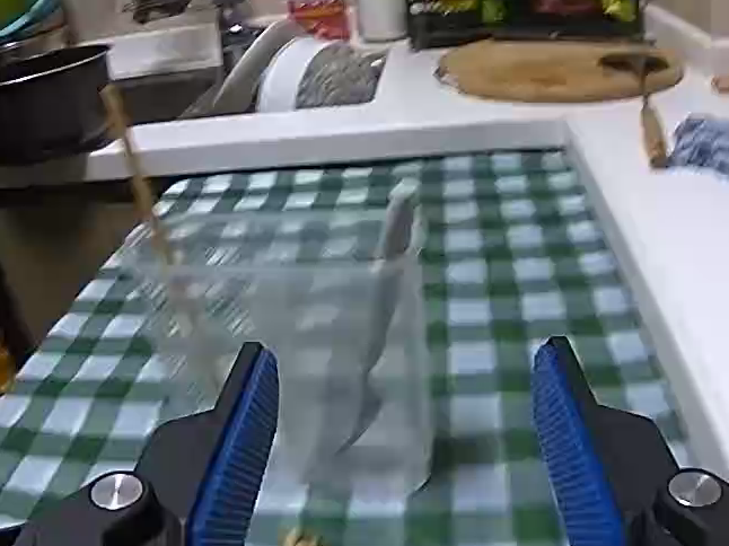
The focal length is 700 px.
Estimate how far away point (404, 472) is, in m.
0.362
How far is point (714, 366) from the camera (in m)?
0.351
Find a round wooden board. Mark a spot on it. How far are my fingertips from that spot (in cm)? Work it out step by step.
Where the fingertips would meet: pixel (408, 382), depth ≈ 12.9 cm
Round wooden board: pixel (519, 71), depth ≈ 90.3 cm
Ahead = object depth - fingertip depth = 90.3 - 12.9 = 77.4 cm
Right of the fingertips ≈ 15.4 cm
Down from the fingertips ≈ -19.6 cm
Distance = sqrt(ahead^2 + right^2 + down^2) = sqrt(77.4^2 + 15.4^2 + (-19.6)^2) = 81.3 cm
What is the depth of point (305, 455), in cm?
36.5
